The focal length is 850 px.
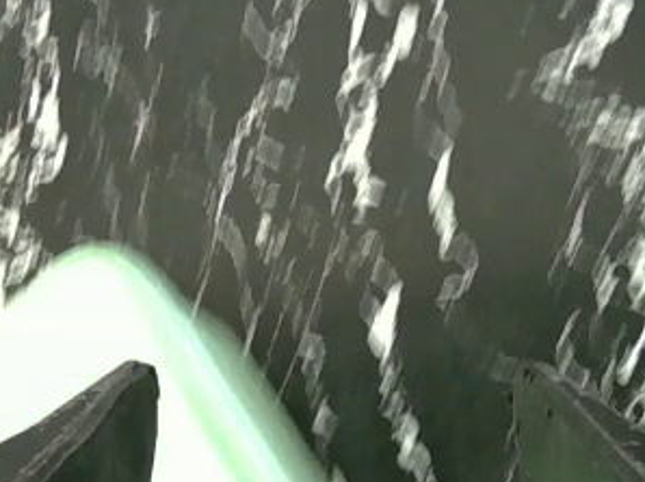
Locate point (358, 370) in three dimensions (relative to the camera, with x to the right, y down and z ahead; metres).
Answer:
(0.017, 0.061, 0.393)

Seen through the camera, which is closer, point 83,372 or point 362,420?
point 83,372

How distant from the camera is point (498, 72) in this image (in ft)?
1.410

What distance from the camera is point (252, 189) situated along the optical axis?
1.477 feet

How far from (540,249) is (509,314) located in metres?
0.034

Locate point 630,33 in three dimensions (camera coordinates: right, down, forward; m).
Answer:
(0.151, -0.102, 0.415)

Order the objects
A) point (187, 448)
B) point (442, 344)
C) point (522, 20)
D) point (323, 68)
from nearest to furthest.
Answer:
point (187, 448)
point (442, 344)
point (522, 20)
point (323, 68)

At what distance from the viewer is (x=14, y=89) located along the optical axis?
1.756 feet

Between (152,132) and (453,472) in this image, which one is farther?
(152,132)

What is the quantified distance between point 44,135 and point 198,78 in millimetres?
102

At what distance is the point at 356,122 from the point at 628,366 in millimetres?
185

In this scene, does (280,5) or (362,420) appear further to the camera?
(280,5)

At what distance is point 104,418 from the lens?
116 mm

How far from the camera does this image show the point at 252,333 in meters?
0.418

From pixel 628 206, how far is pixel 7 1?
0.418 meters

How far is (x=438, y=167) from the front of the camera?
42.0cm

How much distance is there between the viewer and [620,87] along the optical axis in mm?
406

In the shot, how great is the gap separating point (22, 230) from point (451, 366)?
262mm

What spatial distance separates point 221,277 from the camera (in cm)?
43.5

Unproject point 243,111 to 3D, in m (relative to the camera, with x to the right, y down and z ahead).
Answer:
(-0.043, -0.071, 0.472)

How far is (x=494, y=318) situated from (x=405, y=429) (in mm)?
64

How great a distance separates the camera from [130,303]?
1.074ft

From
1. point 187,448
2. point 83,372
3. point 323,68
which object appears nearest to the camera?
point 187,448
